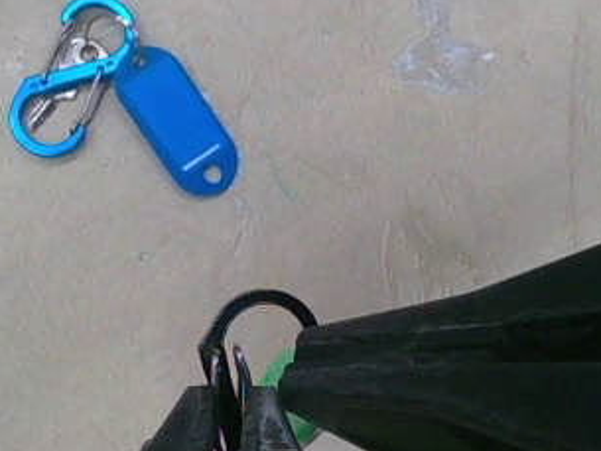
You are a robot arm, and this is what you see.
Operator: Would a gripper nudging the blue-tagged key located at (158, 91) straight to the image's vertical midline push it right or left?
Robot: Right.
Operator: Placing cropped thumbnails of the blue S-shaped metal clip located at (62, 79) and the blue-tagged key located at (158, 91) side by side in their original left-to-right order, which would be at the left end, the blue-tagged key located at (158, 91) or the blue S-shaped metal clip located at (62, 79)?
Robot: The blue S-shaped metal clip.
